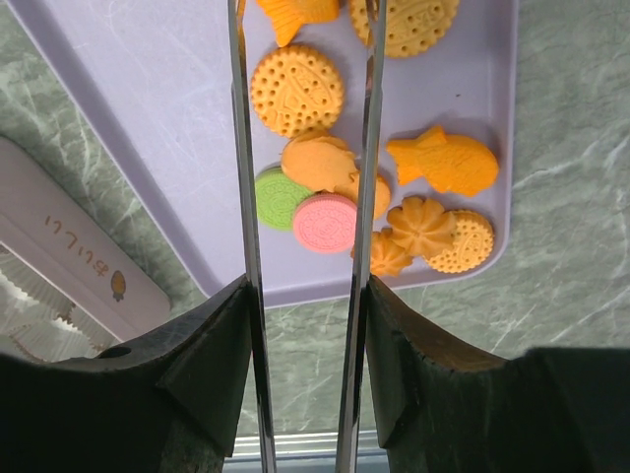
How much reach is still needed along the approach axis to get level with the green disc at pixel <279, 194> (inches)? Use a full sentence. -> The along-axis distance from the fingertips to the green disc at pixel <279, 194> works out to 3.5 inches.
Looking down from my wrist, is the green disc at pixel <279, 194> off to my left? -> Yes
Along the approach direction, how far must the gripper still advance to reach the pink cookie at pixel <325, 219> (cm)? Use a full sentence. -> Along the tool axis, the pink cookie at pixel <325, 219> sits beyond the tool tip by 7.9 centimeters.
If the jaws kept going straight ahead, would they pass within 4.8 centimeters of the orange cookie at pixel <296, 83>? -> Yes
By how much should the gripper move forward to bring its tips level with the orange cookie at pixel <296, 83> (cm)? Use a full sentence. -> Along the tool axis, the orange cookie at pixel <296, 83> sits beyond the tool tip by 9.7 centimeters.
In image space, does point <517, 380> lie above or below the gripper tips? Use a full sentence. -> Point <517, 380> appears below the gripper tips in the image.
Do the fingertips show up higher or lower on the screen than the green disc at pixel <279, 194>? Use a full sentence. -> The fingertips are lower in the 2D image.
